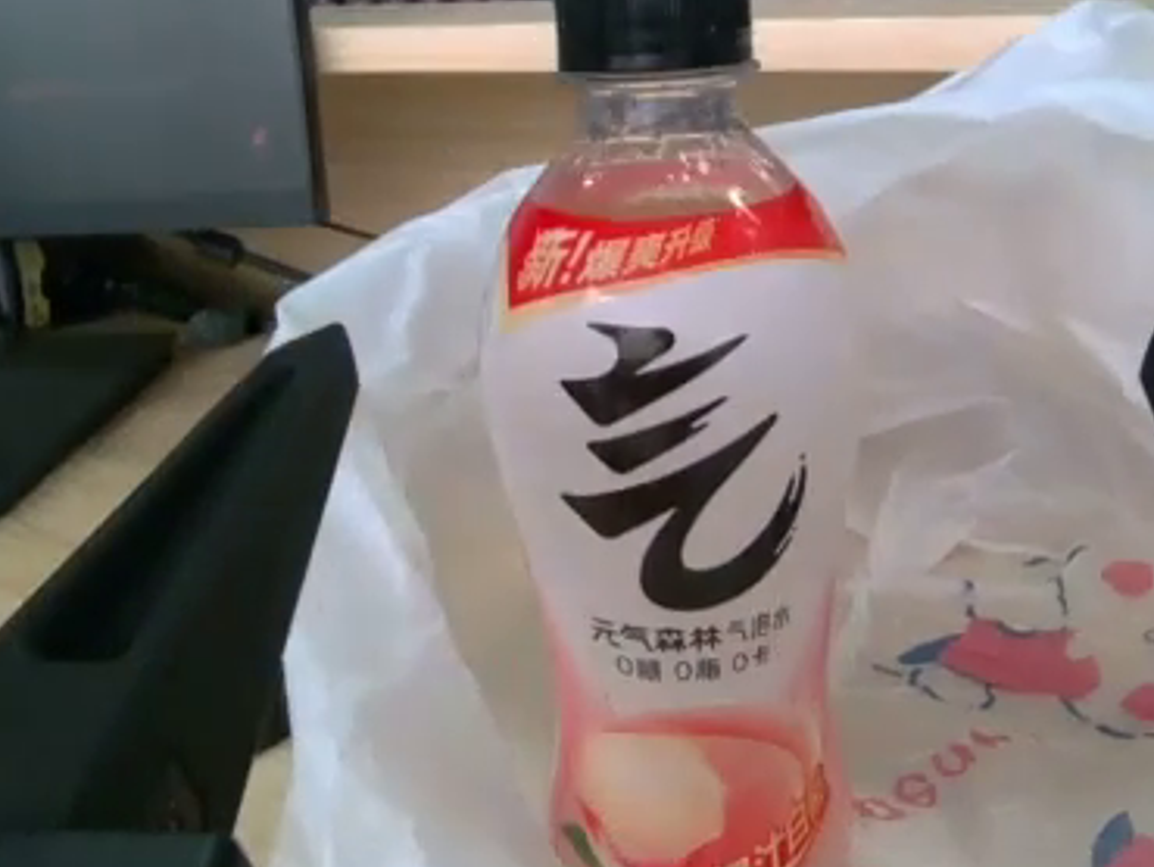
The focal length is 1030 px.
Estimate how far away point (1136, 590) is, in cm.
32.8
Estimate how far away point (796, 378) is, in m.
0.153
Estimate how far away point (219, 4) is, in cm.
40.8
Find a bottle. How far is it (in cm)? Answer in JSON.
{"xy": [669, 378], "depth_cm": 14.4}
